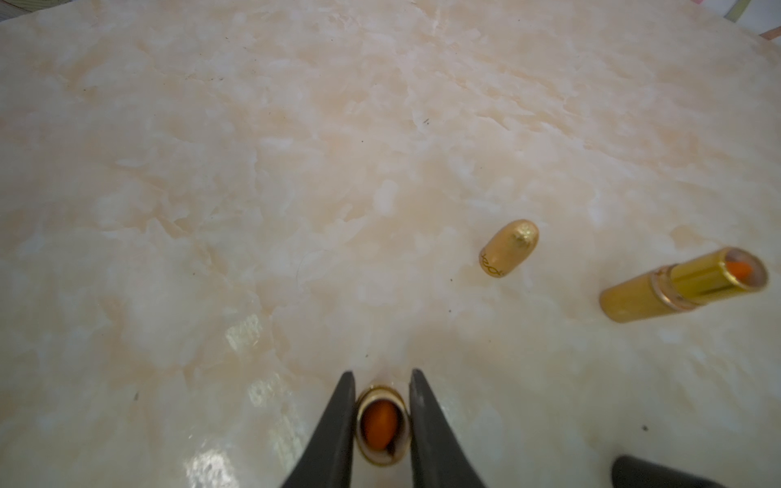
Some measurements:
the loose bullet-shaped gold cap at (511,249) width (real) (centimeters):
2
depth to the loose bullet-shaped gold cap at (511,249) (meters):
0.13
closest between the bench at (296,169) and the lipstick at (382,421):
lipstick
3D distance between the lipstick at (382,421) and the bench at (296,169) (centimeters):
15
